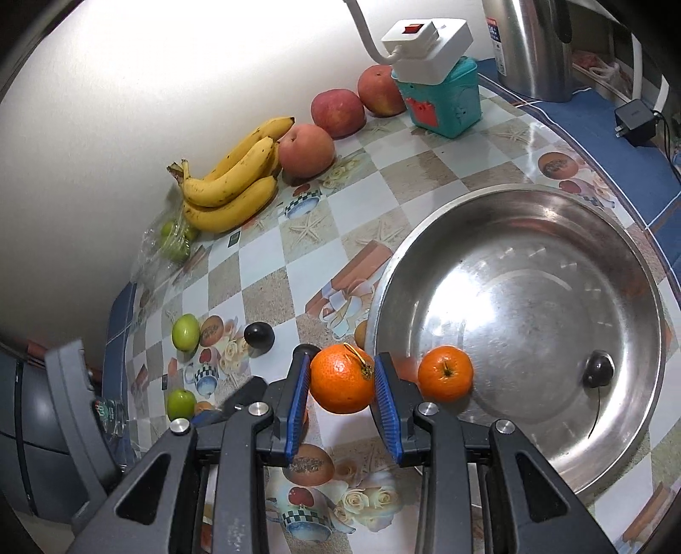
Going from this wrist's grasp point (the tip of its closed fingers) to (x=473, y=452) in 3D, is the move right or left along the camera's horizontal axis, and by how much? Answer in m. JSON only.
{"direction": "right", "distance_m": 0.042}

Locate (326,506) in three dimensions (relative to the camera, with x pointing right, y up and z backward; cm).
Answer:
(-1.1, -17.8, -16.4)

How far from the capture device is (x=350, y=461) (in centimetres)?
17.5

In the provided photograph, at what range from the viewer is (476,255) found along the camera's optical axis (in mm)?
188

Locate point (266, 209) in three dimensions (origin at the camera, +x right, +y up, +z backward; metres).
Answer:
(-0.101, 0.115, -0.338)

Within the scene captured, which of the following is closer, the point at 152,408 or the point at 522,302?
the point at 522,302

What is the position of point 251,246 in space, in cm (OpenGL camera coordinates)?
(-11.1, 5.9, -31.5)

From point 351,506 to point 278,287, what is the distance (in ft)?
0.731

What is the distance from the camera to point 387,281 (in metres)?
0.182

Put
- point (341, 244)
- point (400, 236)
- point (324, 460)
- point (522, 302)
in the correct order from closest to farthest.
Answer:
point (522, 302) < point (324, 460) < point (400, 236) < point (341, 244)

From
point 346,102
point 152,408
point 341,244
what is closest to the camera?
point 341,244

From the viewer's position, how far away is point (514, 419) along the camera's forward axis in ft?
0.443

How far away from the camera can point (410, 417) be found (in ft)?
0.248

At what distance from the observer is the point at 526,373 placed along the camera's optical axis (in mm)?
142

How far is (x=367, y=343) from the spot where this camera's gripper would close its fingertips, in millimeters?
47

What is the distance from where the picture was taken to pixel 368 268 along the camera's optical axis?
0.231 meters

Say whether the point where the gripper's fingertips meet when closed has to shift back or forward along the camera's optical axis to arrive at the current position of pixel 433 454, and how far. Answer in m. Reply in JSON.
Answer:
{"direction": "back", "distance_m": 0.071}

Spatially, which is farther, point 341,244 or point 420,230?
point 341,244

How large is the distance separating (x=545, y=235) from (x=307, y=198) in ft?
0.854

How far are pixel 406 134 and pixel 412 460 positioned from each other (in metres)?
0.330

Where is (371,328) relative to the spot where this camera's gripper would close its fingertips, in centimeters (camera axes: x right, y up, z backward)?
(2.1, 1.3, -4.6)

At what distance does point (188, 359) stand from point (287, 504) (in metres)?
0.229

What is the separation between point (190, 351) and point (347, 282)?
8.73 inches

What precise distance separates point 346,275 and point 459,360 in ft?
0.423

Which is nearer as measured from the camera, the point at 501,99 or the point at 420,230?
the point at 420,230

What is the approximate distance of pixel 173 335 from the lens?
0.283m

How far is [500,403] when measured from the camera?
0.144m
